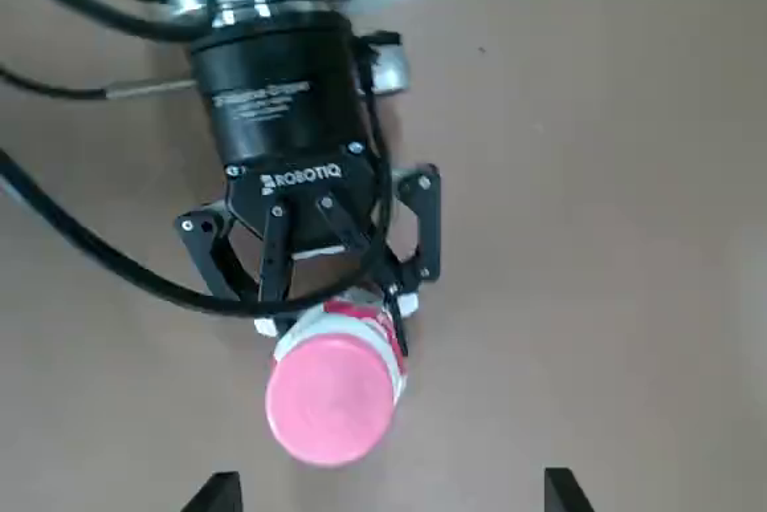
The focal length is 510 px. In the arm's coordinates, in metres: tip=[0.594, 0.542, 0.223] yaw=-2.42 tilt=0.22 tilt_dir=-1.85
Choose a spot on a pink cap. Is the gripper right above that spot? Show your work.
Pink cap: at (331, 390)
Going straight down, the gripper lands at: (360, 371)
Error right in the image ≈ -0.019 m
Error up in the image ≈ 0.022 m (measured in the arm's xy plane; from this camera angle, the point appears below the landing spot)
Image right, in the arm's axes = (cos(yaw), sin(yaw)) = (cos(-2.42), sin(-2.42)) = (-0.751, -0.661)
Image up, in the arm's axes = (-sin(yaw), cos(yaw)) = (0.661, -0.751)
Move = error right × image right + error up × image up = -0.019 × (-0.751, -0.661) + 0.022 × (0.661, -0.751) = (0.029, -0.004) m
New position = tip + move = (0.594, 0.542) + (0.029, -0.004) = (0.623, 0.538) m
Length of the move = √(0.029² + (-0.004)²) = 0.029 m
Lined up (within 0.02 m)? 0.029 ≥ 0.02, so no
